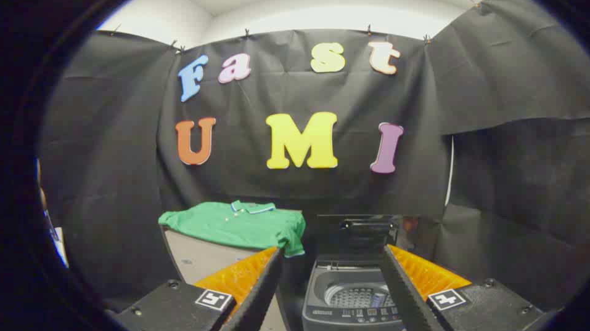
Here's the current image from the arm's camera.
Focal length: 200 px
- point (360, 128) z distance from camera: 0.970m
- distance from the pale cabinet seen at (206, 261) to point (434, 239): 1.131m
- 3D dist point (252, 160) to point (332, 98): 0.580m
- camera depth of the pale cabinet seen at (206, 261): 0.435m
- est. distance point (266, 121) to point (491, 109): 1.080m
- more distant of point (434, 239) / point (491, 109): point (434, 239)
